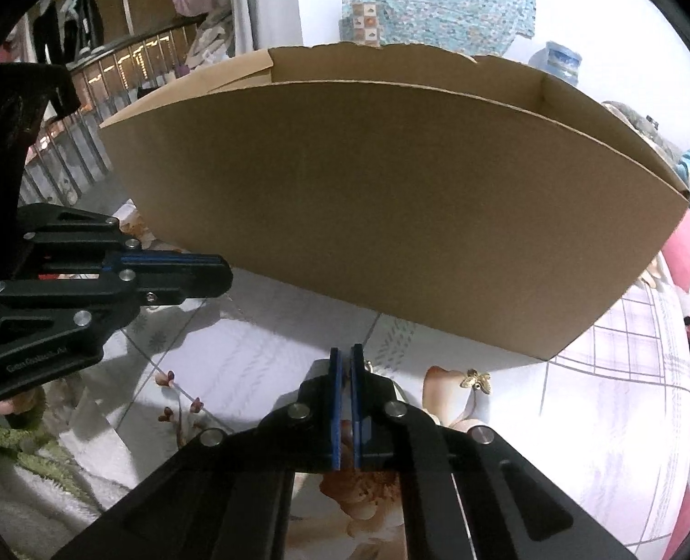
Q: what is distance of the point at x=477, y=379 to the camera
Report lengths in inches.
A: around 4.6 inches
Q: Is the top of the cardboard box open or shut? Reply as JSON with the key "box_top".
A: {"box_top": "open"}
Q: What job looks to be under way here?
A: Possibly putting small items into a box
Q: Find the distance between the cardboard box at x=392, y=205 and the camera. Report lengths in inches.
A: around 3.4 inches
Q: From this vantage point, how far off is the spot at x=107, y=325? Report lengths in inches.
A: around 2.6 inches
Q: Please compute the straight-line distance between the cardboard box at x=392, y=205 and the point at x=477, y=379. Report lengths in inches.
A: around 3.6 inches
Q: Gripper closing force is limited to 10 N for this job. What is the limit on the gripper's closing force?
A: The gripper's closing force is limited to 10 N.
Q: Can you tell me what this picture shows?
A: Two black grippers are in front of a brown cardboard box on a pale, flower-patterned surface, with a metal railing and hanging clothes in the background.
